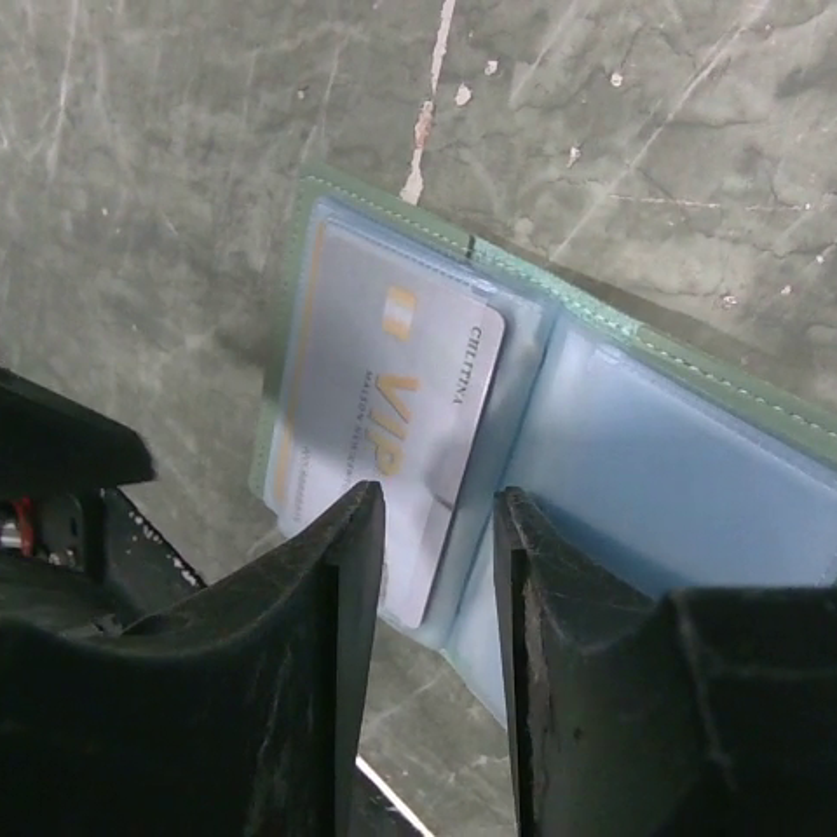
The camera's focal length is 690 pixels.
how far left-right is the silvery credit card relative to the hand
14 mm left
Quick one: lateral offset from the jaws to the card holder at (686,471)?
44 mm right
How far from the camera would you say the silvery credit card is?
~161 mm
